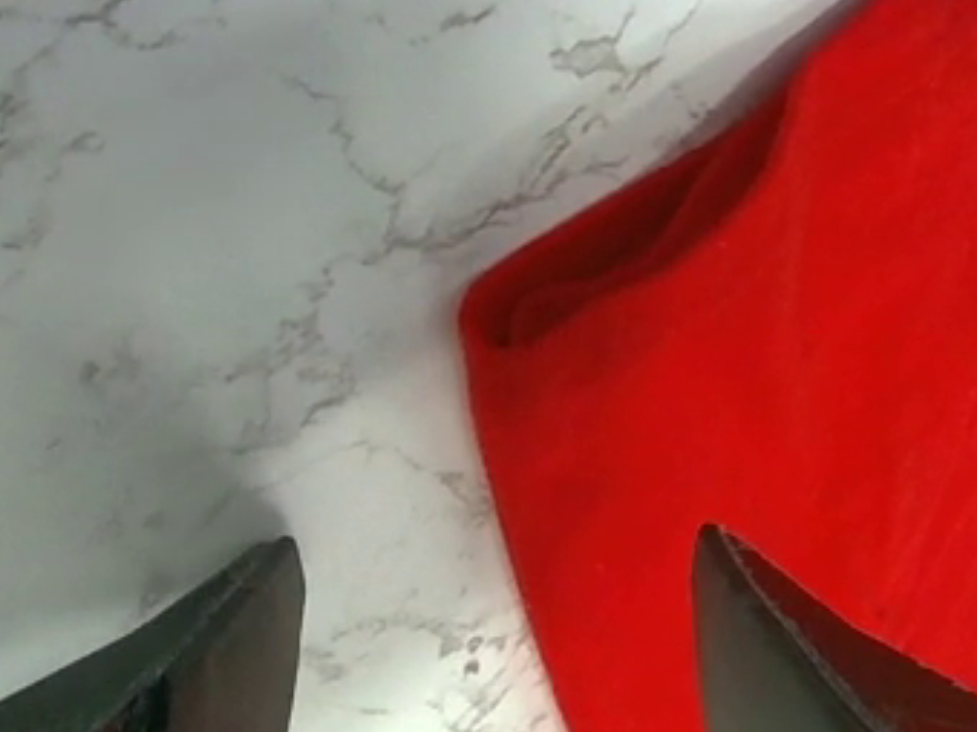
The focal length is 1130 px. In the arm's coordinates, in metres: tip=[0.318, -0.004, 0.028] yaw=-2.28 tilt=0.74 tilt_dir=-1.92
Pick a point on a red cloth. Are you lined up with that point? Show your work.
Red cloth: at (897, 332)
Spot straight below the gripper: (402, 496)
Error right in the picture ≈ 0.120 m
Error up in the picture ≈ -0.020 m, after correcting for the viewing angle (in raw pixels, the point is above the landing spot)
Picture right, in the arm's axes = (cos(yaw), sin(yaw)) = (cos(-2.28), sin(-2.28)) = (-0.651, -0.759)
Picture up, in the arm's axes = (-sin(yaw), cos(yaw)) = (0.759, -0.651)
Move = error right × picture right + error up × picture up = 0.120 × (-0.651, -0.759) + (-0.020) × (0.759, -0.651) = (-0.093, -0.078) m
New position = tip + move = (0.318, -0.004) + (-0.093, -0.078) = (0.225, -0.082) m
Distance to move = √((-0.093)² + (-0.078)²) = 0.121 m
Lined up (within 0.02 m)? 0.121 ≥ 0.02, so no
